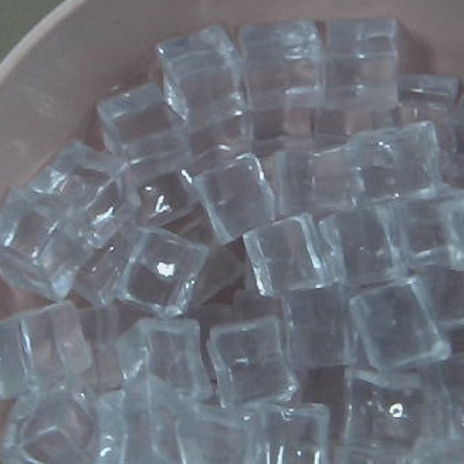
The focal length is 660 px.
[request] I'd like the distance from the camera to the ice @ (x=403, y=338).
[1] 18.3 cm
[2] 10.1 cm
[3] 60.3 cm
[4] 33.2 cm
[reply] [1] 18.3 cm
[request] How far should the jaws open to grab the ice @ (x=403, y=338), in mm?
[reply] 21 mm
